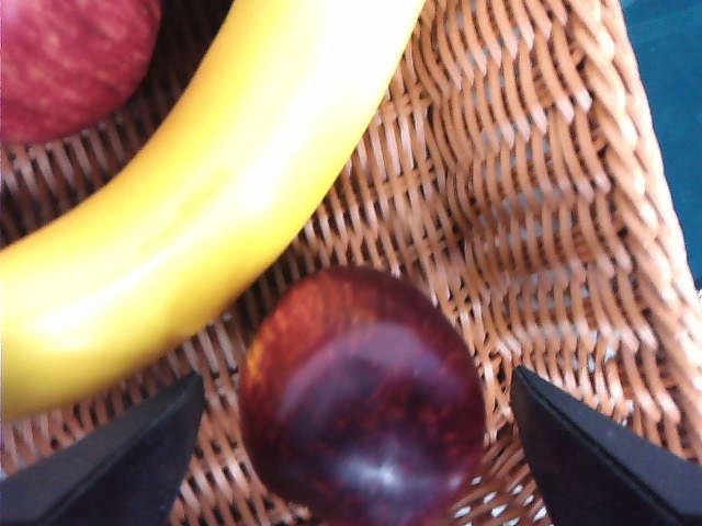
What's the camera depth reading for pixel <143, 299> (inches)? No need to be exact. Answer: 4 inches.
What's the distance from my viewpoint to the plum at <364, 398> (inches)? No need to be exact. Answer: 4 inches.
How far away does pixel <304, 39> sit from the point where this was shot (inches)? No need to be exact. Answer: 4 inches.
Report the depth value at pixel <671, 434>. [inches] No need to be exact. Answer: 5 inches.
